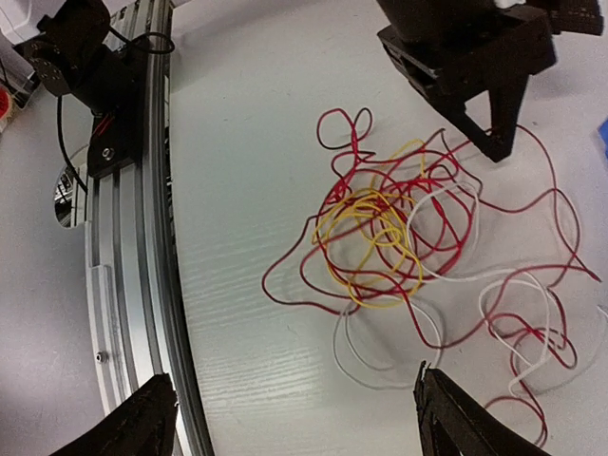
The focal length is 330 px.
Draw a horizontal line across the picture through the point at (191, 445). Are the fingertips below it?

no

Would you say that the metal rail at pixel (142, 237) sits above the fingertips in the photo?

yes

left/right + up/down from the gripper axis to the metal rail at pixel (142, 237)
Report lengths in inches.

left by 5.2 inches / down by 1.5 inches

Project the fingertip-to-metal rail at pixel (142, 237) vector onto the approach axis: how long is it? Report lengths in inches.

6.9 inches

